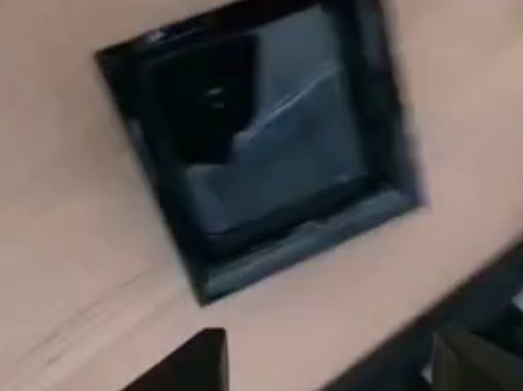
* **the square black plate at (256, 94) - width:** 5.8 centimetres
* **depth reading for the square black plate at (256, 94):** 13.8 centimetres
